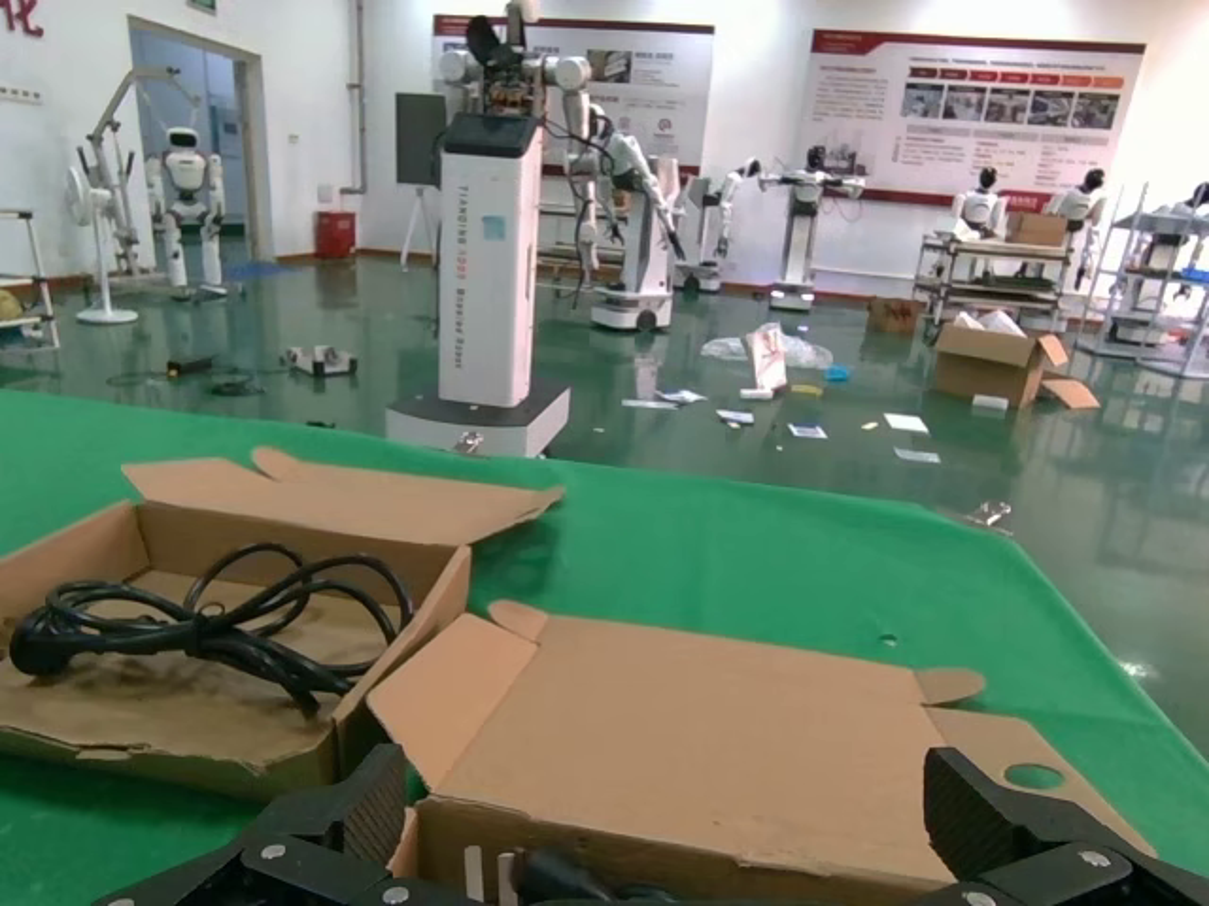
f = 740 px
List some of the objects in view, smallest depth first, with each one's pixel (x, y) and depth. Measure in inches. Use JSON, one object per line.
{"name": "brown cardboard box", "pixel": [688, 765], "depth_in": 13.3}
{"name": "brown cardboard box", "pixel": [165, 716], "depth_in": 15.3}
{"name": "black power cable", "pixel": [46, 640], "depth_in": 15.6}
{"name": "white humanoid robot", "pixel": [486, 397], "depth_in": 104.7}
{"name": "metal cart", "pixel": [38, 327], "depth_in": 162.5}
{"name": "brown cardboard box", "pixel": [970, 363], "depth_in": 168.5}
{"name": "white standing fan", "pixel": [85, 202], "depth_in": 185.3}
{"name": "white plastic bag", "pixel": [800, 353], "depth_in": 189.7}
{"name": "white humanoid robot", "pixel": [197, 178], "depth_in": 203.1}
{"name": "white humanoid robot", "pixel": [643, 297], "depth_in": 209.1}
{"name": "brown cardboard box", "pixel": [1030, 229], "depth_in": 219.5}
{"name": "metal cart", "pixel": [945, 282], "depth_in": 223.8}
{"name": "white humanoid robot", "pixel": [979, 212], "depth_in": 227.4}
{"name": "wall poster board", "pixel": [917, 116], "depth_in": 242.2}
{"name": "brown cardboard box", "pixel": [894, 316], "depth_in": 242.9}
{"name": "wall poster board", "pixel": [652, 82], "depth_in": 251.5}
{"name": "white humanoid robot", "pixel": [709, 197], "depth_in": 252.9}
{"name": "white humanoid robot", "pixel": [794, 291], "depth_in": 256.1}
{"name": "red box", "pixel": [335, 231], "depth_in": 258.0}

